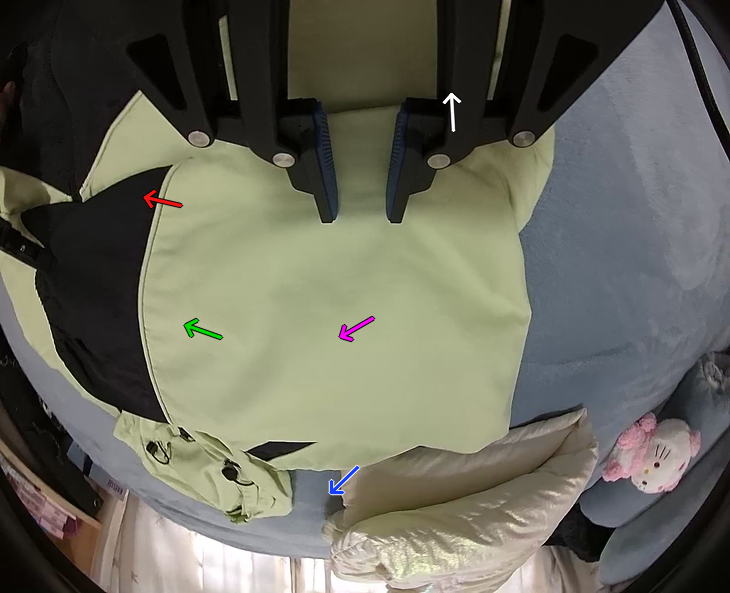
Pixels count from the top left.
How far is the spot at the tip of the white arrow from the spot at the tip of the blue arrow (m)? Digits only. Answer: 0.381
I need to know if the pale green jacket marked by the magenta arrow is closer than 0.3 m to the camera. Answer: yes
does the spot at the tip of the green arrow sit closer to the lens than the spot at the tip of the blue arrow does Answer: yes
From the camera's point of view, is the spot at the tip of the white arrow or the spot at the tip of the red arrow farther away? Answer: spot at the tip of the red arrow
